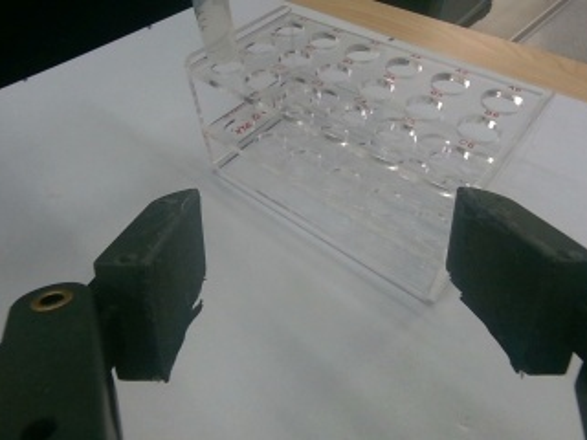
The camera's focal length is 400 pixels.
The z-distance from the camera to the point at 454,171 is 6 inches.
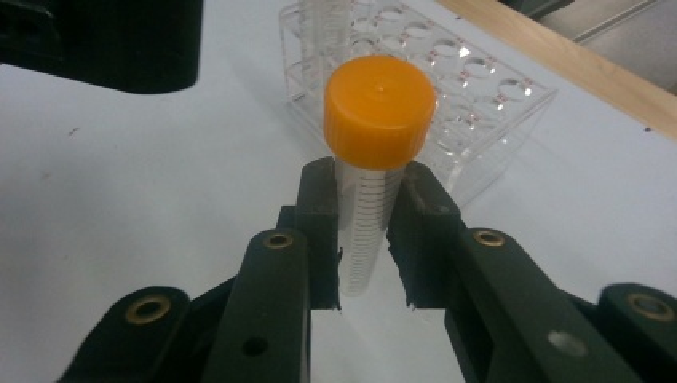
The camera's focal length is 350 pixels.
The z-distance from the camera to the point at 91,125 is 10 inches.
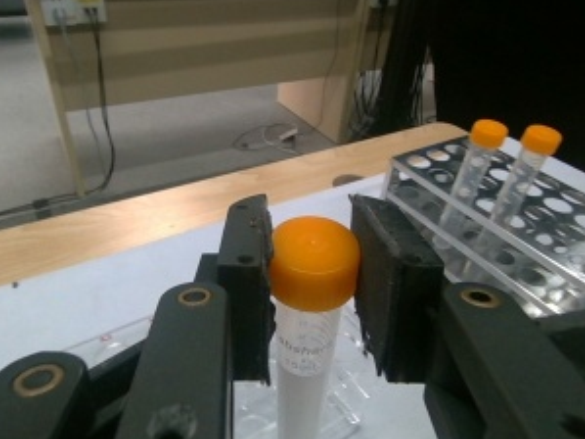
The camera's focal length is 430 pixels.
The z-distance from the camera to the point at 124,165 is 69 inches.
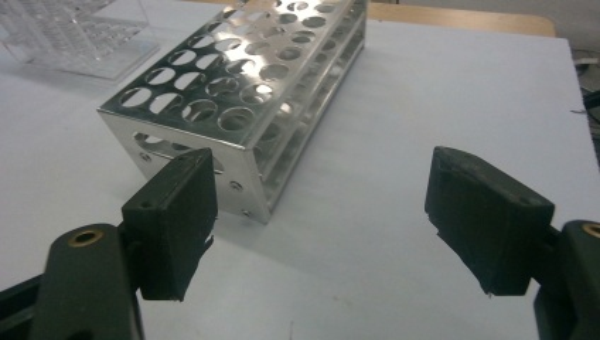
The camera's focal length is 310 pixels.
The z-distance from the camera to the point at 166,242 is 3 inches.
